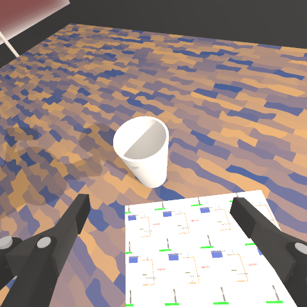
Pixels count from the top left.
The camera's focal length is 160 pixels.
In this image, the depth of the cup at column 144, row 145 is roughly 26.1 centimeters.
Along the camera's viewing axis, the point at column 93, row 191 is 29.2 centimeters out.
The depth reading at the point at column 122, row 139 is 22.2 centimeters.
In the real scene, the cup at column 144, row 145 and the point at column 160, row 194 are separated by 8.6 centimeters, point to point.
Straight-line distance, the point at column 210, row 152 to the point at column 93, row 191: 22.5 centimeters.
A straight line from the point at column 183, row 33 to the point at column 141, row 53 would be 19.1 centimeters long.
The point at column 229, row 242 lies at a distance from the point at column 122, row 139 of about 20.0 centimeters.
